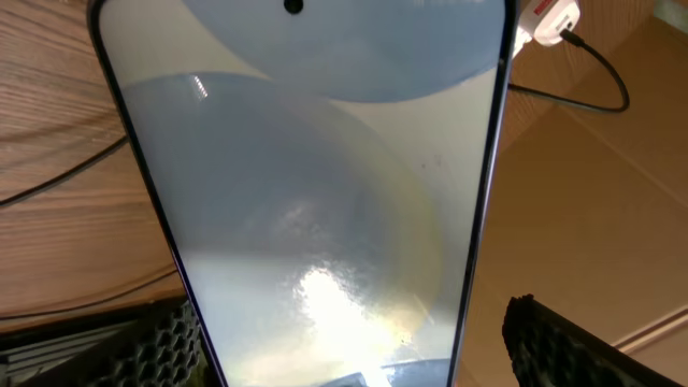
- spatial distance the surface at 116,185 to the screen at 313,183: 10.6 inches.
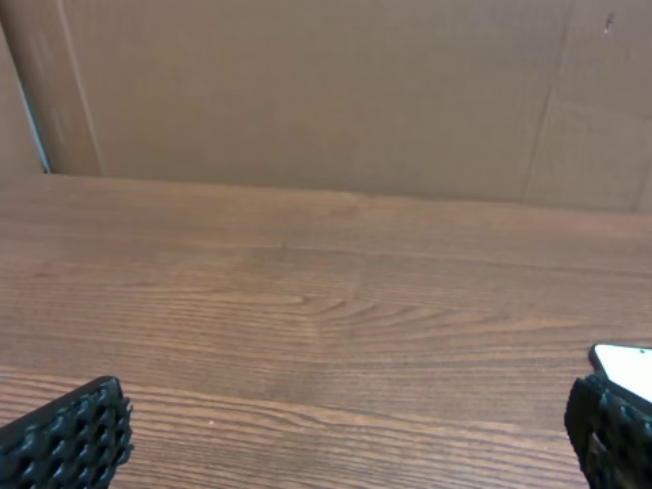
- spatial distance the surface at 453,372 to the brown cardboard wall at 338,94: 15.6 inches.
